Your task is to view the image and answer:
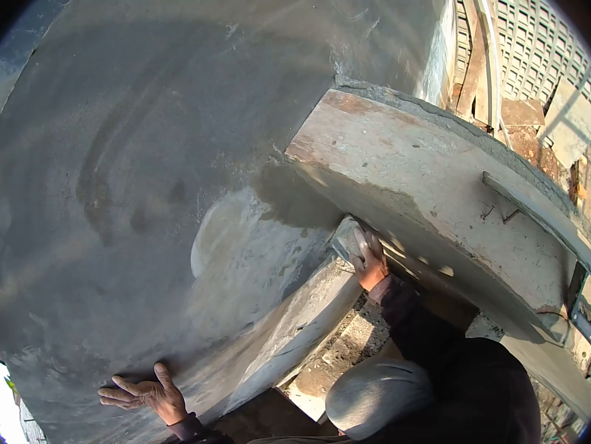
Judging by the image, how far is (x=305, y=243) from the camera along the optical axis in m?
0.464

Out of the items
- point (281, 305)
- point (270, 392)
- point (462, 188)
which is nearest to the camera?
point (462, 188)

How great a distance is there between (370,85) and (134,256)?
34.5cm

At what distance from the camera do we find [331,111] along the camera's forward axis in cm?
26.2

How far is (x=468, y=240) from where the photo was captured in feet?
0.539

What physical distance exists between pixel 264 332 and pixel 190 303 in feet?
1.055

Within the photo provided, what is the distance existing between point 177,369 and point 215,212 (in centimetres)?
29.7

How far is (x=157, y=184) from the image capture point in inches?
6.61

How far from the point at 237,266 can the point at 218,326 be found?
13.2 cm

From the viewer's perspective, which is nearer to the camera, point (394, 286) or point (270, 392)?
point (394, 286)

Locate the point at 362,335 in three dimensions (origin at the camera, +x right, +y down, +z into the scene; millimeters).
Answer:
(538, 894, 1590)

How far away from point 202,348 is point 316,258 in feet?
1.097

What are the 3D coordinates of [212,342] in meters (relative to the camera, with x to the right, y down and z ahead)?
(-0.154, 0.221, 0.357)

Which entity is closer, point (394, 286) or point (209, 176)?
point (209, 176)

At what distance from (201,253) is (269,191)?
120mm

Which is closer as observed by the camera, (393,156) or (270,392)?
(393,156)

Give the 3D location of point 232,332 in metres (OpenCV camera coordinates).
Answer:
(-0.124, 0.218, 0.401)

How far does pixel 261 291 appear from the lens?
0.414 m

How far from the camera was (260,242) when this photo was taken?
339 millimetres

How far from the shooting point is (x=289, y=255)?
43.4cm

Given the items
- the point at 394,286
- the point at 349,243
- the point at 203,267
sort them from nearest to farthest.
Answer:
the point at 203,267, the point at 394,286, the point at 349,243

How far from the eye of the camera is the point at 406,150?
0.693ft

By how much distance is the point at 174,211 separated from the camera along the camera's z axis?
0.196 metres
